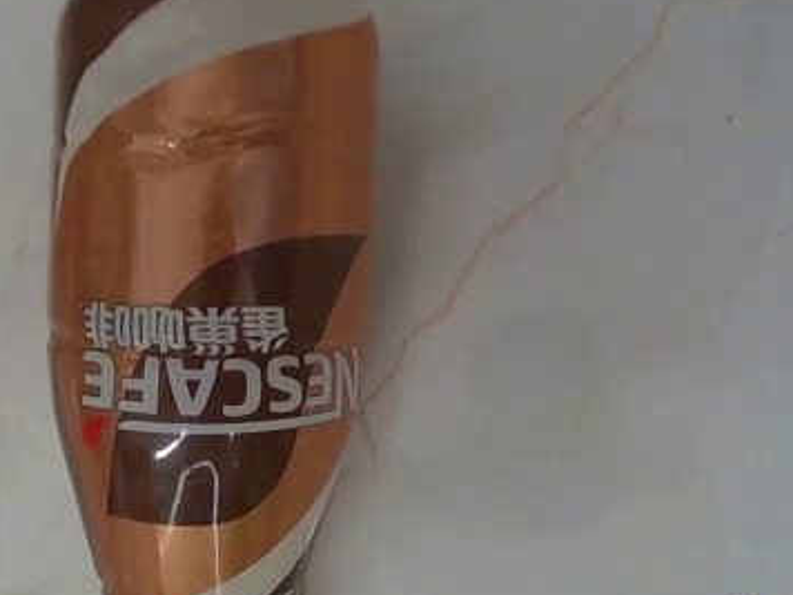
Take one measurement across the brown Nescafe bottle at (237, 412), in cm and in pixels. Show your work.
Real size ≈ 5.1 cm
Endpoints: (56, 407), (353, 416)
Size in pixels = √((353 - 56)² + (416 - 407)²) = 297 px
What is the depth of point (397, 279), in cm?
18.5
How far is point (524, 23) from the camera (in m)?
0.179
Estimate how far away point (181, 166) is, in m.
0.137
